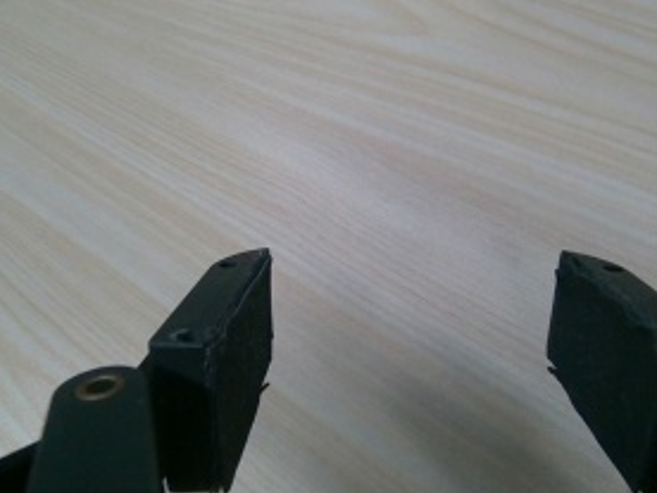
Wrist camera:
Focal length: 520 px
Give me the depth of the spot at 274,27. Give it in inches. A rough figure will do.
approx. 8in
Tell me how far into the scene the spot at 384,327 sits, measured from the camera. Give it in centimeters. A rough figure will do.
approx. 14cm
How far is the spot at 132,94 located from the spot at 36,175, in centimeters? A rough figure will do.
approx. 5cm
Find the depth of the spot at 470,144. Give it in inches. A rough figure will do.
approx. 6in
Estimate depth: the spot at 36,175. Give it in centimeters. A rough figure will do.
approx. 20cm
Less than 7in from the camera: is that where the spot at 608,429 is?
yes
